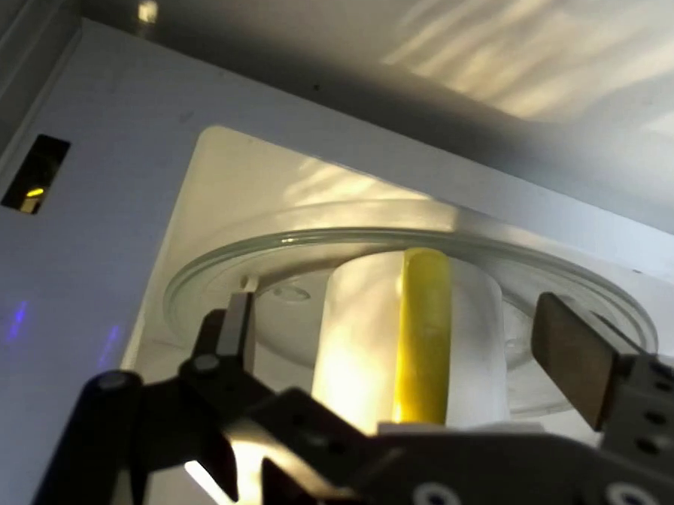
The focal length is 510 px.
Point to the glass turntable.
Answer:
(201, 277)

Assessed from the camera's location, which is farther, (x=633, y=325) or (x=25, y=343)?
(x=633, y=325)

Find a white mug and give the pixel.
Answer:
[354, 337]

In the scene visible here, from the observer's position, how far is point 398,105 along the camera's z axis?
21.7 cm

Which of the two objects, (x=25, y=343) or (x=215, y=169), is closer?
(x=25, y=343)

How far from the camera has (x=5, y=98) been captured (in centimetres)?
13.4

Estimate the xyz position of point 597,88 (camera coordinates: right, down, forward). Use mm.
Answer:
(98, -62, 203)

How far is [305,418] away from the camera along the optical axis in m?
0.09

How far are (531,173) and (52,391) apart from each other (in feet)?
0.70

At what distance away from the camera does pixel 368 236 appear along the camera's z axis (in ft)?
0.67

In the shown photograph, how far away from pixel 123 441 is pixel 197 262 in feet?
0.52

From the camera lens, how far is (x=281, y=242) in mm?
216

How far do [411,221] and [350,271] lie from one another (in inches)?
1.34

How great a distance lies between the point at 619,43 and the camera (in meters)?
0.19

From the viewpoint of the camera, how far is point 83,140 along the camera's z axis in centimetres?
15.4

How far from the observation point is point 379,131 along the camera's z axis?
20.8 centimetres

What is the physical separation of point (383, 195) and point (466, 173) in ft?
0.12

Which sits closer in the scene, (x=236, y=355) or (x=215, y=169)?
(x=236, y=355)

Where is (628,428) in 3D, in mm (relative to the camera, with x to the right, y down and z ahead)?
(50, 30, 94)

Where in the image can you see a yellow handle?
(425, 330)
